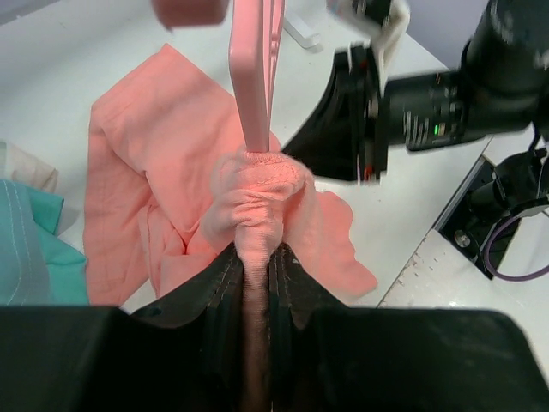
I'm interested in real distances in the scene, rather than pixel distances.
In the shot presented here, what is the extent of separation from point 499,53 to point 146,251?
1.333ft

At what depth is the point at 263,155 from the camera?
119mm

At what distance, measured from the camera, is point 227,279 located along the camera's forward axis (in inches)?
3.86

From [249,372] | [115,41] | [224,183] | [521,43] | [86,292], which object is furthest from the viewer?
[115,41]

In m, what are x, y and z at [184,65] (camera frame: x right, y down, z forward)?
(-0.143, -0.238, 0.546)

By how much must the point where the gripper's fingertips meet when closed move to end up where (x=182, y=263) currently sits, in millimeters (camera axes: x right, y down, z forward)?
(-81, 34, 178)

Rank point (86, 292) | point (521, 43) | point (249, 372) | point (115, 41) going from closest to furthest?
1. point (249, 372)
2. point (521, 43)
3. point (86, 292)
4. point (115, 41)

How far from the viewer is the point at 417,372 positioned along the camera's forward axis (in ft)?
0.10

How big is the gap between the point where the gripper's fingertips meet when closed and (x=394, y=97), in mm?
174

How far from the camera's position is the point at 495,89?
21.4cm

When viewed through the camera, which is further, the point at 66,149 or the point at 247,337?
the point at 66,149

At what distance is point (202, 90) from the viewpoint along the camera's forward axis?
0.54 m

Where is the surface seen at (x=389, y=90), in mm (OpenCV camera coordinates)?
(90, -91, 253)

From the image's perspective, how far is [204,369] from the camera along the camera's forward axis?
6.2 centimetres

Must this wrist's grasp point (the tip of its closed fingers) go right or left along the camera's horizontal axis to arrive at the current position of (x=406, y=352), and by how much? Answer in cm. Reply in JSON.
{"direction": "right", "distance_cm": 1.8}

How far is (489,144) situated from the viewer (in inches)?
25.28

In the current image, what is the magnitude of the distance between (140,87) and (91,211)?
0.683 ft

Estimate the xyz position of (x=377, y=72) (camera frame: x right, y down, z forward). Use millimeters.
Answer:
(73, -96, 231)

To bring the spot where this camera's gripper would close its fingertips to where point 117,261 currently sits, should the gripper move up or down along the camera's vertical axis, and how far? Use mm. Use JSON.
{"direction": "down", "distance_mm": 47}

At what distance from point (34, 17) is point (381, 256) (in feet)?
2.15

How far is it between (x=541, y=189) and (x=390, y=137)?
0.32m

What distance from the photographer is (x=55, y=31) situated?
52.1 centimetres

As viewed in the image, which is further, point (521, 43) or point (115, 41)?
point (115, 41)

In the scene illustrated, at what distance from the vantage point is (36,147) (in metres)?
0.45

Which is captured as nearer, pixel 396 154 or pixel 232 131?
pixel 232 131

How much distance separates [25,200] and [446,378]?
22.1 cm

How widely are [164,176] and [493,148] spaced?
60.9 cm
